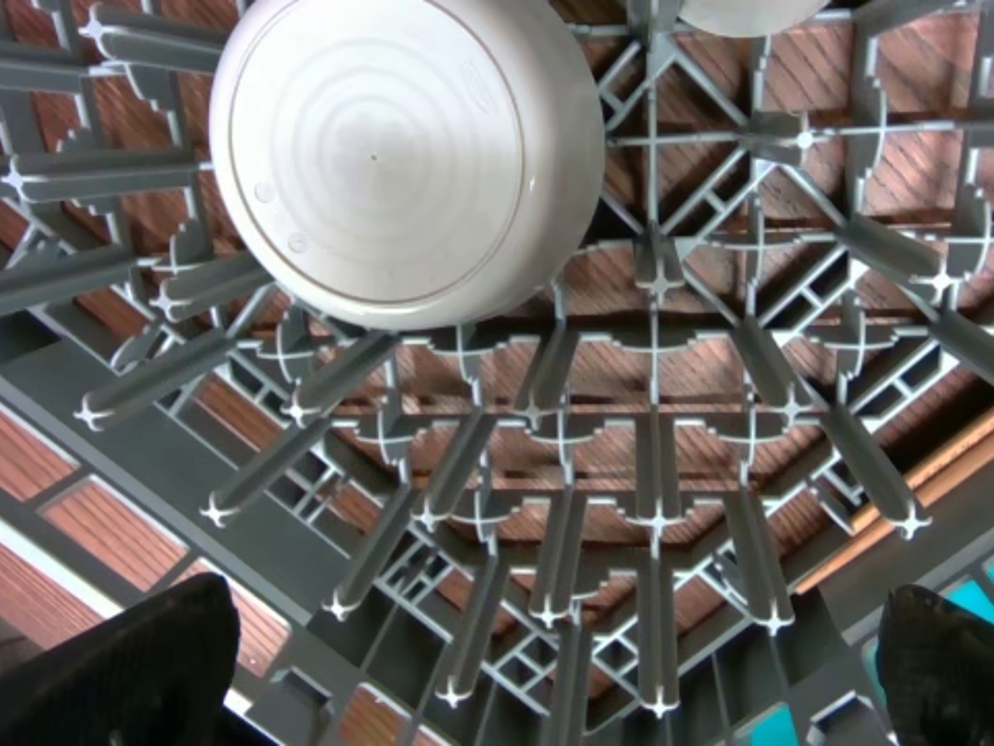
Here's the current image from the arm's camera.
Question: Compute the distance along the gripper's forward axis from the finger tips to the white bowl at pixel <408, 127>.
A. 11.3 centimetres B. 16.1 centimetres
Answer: A

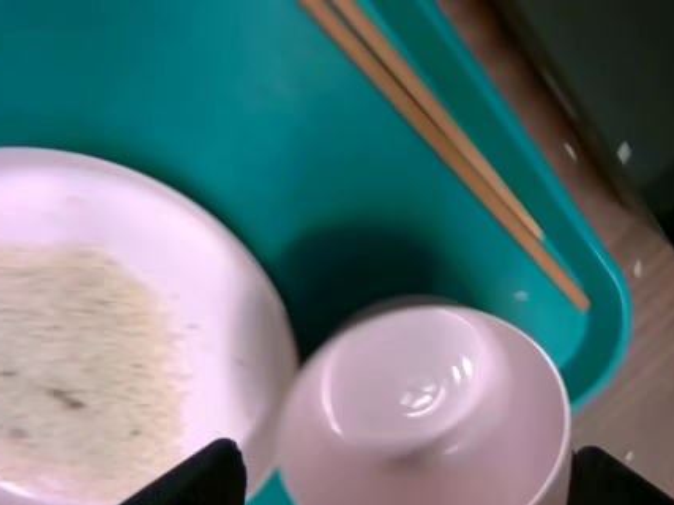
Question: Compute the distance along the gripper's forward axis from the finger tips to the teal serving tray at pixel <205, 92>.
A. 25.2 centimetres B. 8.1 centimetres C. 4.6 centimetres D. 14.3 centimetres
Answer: D

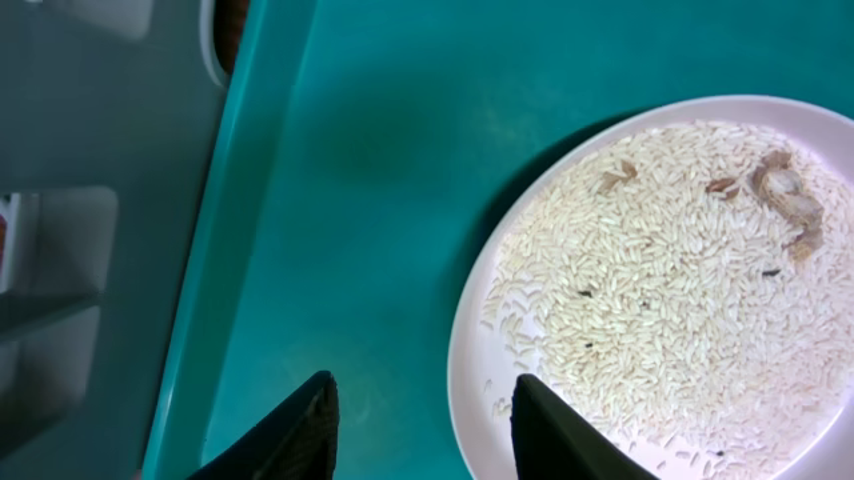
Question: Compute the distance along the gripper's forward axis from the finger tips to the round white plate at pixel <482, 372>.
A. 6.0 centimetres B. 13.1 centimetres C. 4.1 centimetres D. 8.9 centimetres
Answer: A

